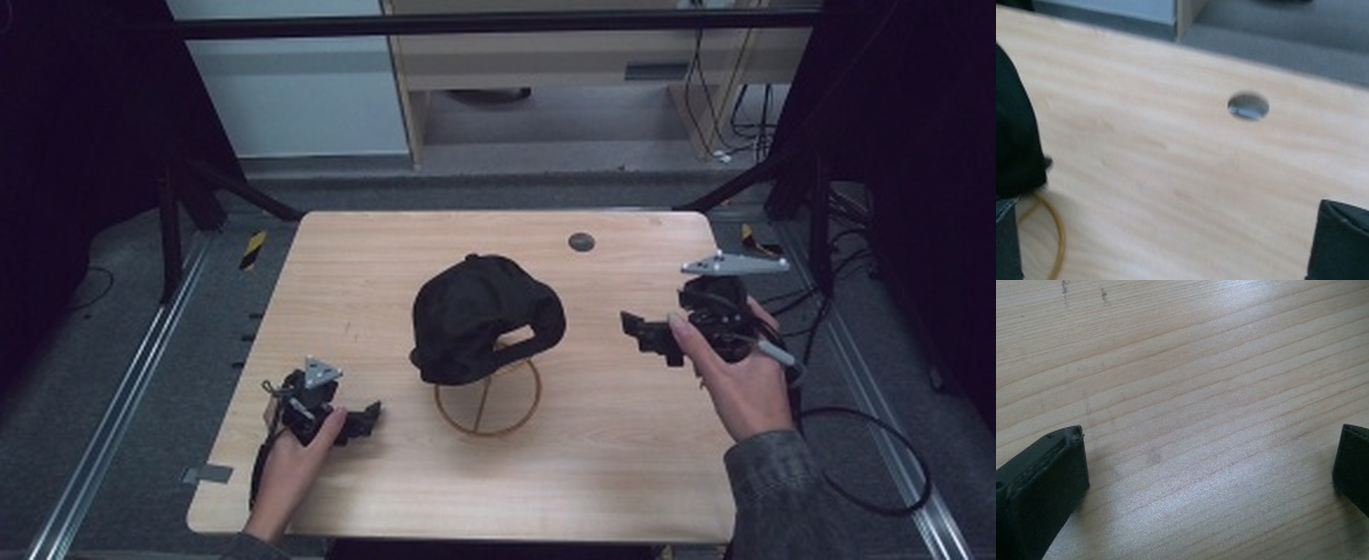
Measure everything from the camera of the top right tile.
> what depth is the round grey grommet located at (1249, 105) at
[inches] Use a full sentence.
The camera is separated from the round grey grommet located at (1249, 105) by 17.4 in.
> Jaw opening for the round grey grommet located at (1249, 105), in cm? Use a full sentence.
The real width of the round grey grommet located at (1249, 105) is roughly 5.0 cm.
